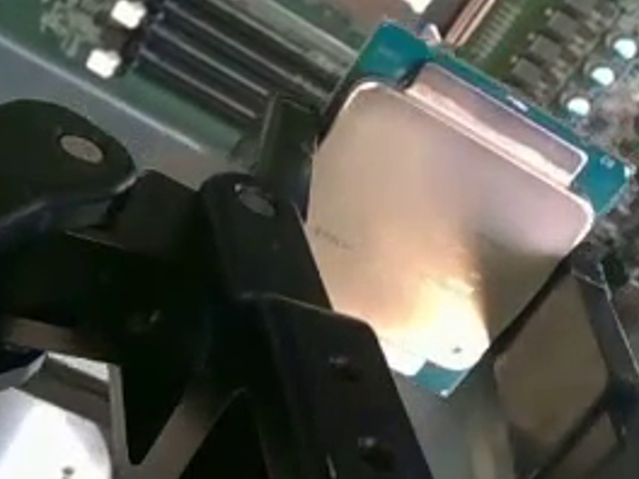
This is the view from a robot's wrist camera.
Input: is the cpu at x=436, y=238 behind the surface at x=216, y=206 depth-wise
(Y/N)
Output: Y
Input: is the surface at x=553, y=49 behind the surface at x=248, y=250 depth-wise
(Y/N)
Output: Y
Input: is the surface at x=269, y=417 behind the surface at x=366, y=139 depth-wise
(Y/N)
Output: N
Input: So is the surface at x=117, y=95 further from the camera than 20 centimeters, would you say? (Y/N)
Output: Y
Input: Depth to the surface at x=151, y=39, please.
Output: 33.9 centimeters
Input: Estimate the distance that separates the surface at x=216, y=206 and the cpu at x=436, y=238.
Output: 4.4 centimeters
